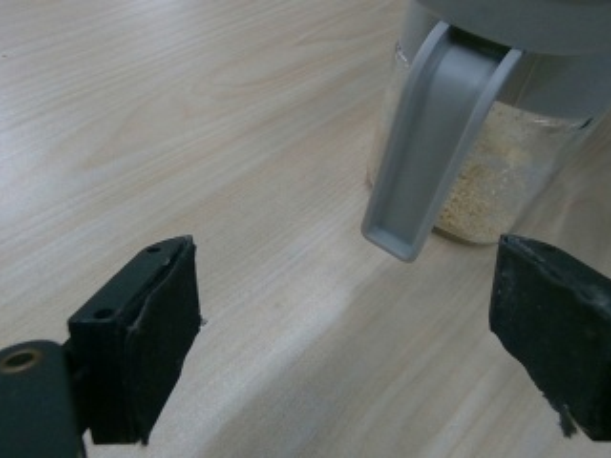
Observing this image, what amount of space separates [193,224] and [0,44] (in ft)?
0.604

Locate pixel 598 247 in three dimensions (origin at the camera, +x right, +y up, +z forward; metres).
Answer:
(0.129, -0.008, 0.178)

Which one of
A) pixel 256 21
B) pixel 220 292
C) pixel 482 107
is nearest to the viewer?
pixel 482 107

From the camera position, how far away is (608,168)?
0.695 ft

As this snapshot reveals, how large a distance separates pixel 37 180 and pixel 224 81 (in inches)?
4.34

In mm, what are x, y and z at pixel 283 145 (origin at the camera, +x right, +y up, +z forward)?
(-11, 41, 206)

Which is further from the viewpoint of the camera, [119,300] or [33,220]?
[33,220]

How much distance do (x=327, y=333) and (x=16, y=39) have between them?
0.257 metres

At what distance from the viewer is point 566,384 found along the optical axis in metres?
0.070

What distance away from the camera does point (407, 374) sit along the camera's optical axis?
0.454 ft

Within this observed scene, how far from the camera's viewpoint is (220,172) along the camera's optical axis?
0.628ft

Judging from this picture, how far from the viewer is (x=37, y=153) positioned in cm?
19.0

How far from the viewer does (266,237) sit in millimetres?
170

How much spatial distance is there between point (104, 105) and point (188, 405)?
162 mm

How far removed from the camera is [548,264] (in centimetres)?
7.6

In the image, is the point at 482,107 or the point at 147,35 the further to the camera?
the point at 147,35

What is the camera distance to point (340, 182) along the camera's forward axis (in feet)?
0.633
